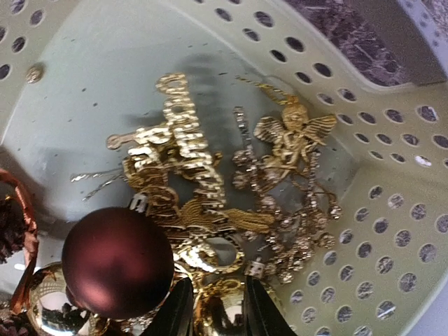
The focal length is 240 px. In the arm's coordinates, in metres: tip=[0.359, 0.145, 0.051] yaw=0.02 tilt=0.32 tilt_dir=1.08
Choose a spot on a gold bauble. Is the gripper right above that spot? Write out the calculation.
Gold bauble: at (218, 308)
Where the gripper would land: (210, 262)
Offset right in the picture ≈ 0.001 m
Offset up in the picture ≈ -0.015 m
Picture right, in the arm's axes = (cos(yaw), sin(yaw)) = (cos(0.02), sin(0.02)) = (1.000, 0.020)
Picture up, in the arm's axes = (-sin(yaw), cos(yaw)) = (-0.020, 1.000)
Move = offset right × picture right + offset up × picture up = 0.001 × (1.000, 0.020) + (-0.015) × (-0.020, 1.000) = (0.001, -0.015) m
Target = tip + move = (0.359, 0.145) + (0.001, -0.015) = (0.360, 0.130) m
Length of the move = √(0.001² + (-0.015)²) = 0.015 m
Lined up (within 0.02 m)? 0.015 < 0.02, so yes
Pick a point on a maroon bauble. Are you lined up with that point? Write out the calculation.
Maroon bauble: at (117, 263)
Where the gripper would land: (210, 262)
Offset right in the picture ≈ -0.037 m
Offset up in the picture ≈ 0.022 m
Picture right, in the arm's axes = (cos(yaw), sin(yaw)) = (cos(0.02), sin(0.02)) = (1.000, 0.020)
Picture up, in the arm's axes = (-sin(yaw), cos(yaw)) = (-0.020, 1.000)
Move = offset right × picture right + offset up × picture up = -0.037 × (1.000, 0.020) + 0.022 × (-0.020, 1.000) = (-0.037, 0.021) m
Target = tip + move = (0.359, 0.145) + (-0.037, 0.021) = (0.322, 0.166) m
Length of the move = √((-0.037)² + 0.021²) = 0.043 m
Lined up (within 0.02 m)? 0.043 ≥ 0.02, so no
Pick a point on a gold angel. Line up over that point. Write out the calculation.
Gold angel: at (290, 136)
Where the gripper would land: (210, 262)
Offset right in the picture ≈ 0.041 m
Offset up in the picture ≈ 0.063 m
Picture right, in the arm's axes = (cos(yaw), sin(yaw)) = (cos(0.02), sin(0.02)) = (1.000, 0.020)
Picture up, in the arm's axes = (-sin(yaw), cos(yaw)) = (-0.020, 1.000)
Move = offset right × picture right + offset up × picture up = 0.041 × (1.000, 0.020) + 0.063 × (-0.020, 1.000) = (0.040, 0.064) m
Target = tip + move = (0.359, 0.145) + (0.040, 0.064) = (0.399, 0.209) m
Length of the move = √(0.040² + 0.064²) = 0.075 m
Lined up already (within 0.02 m)? 0.075 ≥ 0.02, so no
